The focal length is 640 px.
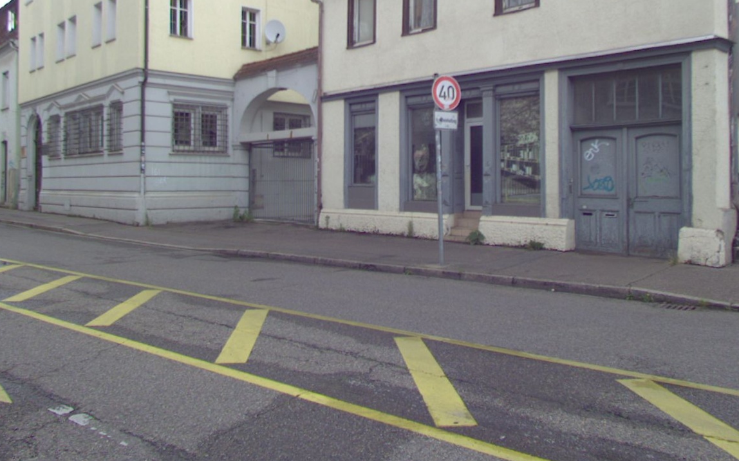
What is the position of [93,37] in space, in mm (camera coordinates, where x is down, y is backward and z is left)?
(-6225, -20654, 9182)

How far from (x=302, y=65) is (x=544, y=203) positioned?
8.49m

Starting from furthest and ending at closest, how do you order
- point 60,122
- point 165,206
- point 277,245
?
point 60,122 > point 165,206 > point 277,245

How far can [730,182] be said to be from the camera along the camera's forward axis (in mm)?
10832

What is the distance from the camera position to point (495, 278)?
9.94 m

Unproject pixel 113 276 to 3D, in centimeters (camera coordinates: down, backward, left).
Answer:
(67, -974, 388)

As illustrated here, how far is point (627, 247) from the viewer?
11931 mm

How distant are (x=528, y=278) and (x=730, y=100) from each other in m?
4.77

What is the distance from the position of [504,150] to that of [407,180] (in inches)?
107

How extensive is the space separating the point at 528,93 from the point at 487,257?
3540mm

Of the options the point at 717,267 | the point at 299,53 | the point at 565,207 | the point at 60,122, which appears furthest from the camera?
the point at 60,122

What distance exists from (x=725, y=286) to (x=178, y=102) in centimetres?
1567

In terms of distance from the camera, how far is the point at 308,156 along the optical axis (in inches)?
904

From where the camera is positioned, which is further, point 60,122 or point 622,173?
point 60,122

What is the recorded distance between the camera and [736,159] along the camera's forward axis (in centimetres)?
1086

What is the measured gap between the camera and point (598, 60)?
11.8 m

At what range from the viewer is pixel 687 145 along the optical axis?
10.9 m

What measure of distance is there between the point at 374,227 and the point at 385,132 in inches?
90.6

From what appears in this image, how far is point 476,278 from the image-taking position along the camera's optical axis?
10153 millimetres

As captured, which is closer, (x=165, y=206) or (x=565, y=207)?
(x=565, y=207)

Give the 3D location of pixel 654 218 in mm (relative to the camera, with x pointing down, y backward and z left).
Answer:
(-229, -11557, -5056)

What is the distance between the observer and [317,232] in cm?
1709

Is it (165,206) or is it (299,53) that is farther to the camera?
(299,53)
